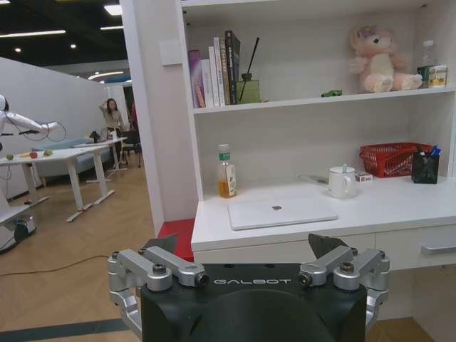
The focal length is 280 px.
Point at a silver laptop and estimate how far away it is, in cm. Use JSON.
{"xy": [247, 215], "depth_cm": 87.0}
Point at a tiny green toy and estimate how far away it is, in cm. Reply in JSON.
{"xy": [335, 92], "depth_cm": 106.0}
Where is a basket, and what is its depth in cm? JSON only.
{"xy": [387, 160], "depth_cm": 112.7}
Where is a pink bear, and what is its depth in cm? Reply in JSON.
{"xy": [377, 64], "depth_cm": 109.8}
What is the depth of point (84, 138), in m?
5.213
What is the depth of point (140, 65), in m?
1.165
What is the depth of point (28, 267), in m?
2.222
